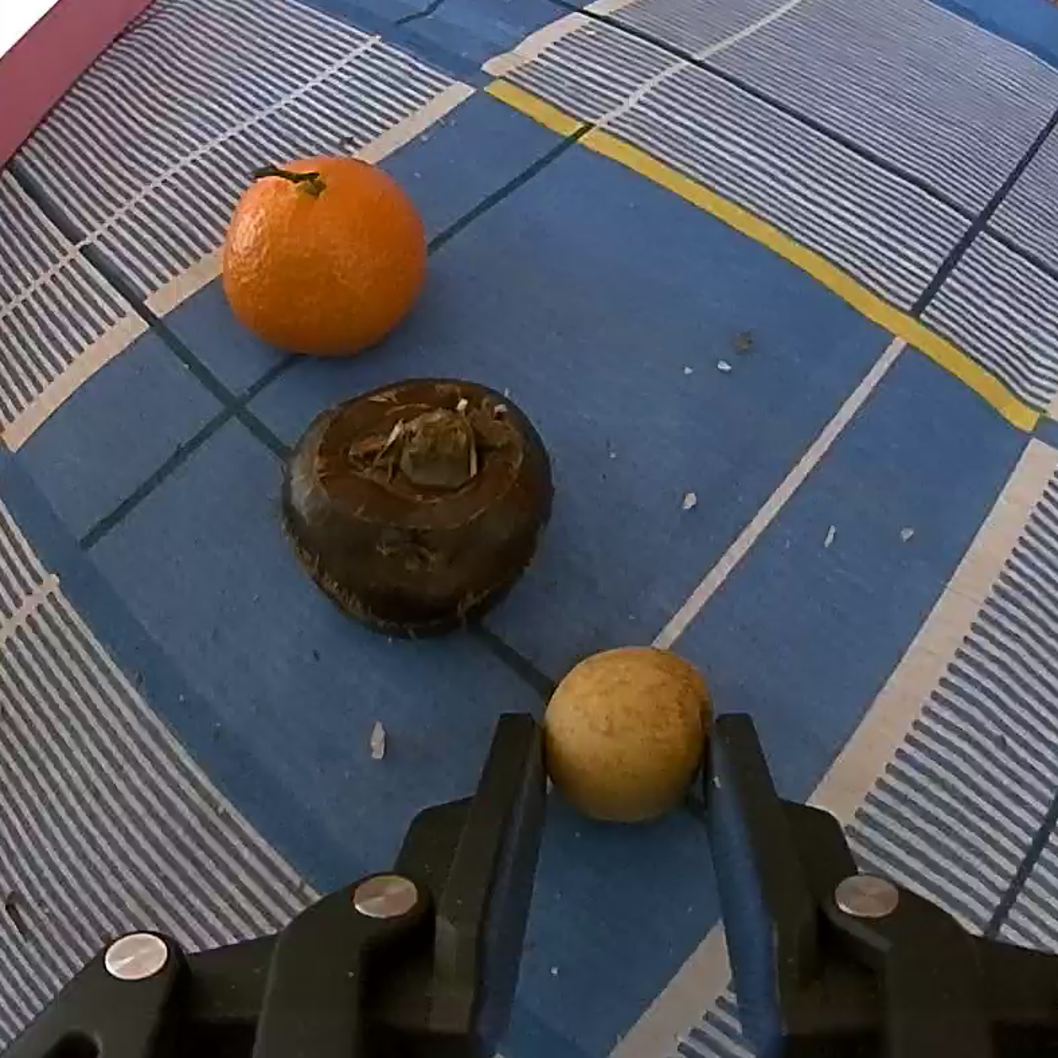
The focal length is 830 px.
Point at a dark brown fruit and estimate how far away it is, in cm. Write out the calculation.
Location: (417, 502)
Opposite edges: (297, 555), (549, 456)
Span in the image = √((549 - 297)² + (555 - 456)²) = 271 px
Physical span ≈ 4.4 cm
Distance from the camera = focal length × physical span / span in the image = 830 × 4.4 / 271 = 13.5 cm
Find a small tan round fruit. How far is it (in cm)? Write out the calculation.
Location: (625, 727)
Opposite edges: (627, 648), (627, 823)
Span in the image = 823 - 648 = 175 px
Physical span ≈ 2.6 cm
Distance from the camera = focal length × physical span / span in the image = 830 × 2.6 / 175 = 12.3 cm
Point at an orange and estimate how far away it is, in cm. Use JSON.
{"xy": [323, 250], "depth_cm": 13.9}
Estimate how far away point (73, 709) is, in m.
0.12
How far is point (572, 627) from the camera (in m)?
0.14
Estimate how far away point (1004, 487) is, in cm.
15.8
